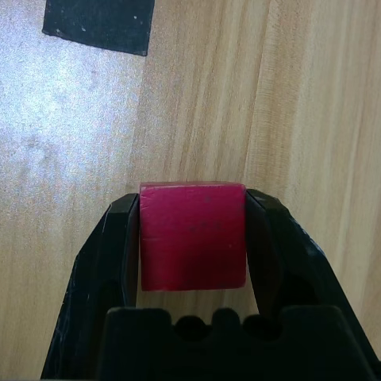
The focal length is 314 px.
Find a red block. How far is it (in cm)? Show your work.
Location: (192, 236)
Edges: (192, 184), (194, 290)
Size in pixels = sqrt((194 - 192)^2 + (290 - 184)^2) = 106 px
Real size: about 3.9 cm
Distance = focal length * real size / size in pixels = 314 * 3.9 / 106 = 11.6 cm
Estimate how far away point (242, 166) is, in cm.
15.2
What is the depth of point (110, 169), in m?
0.14
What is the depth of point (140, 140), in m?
0.14
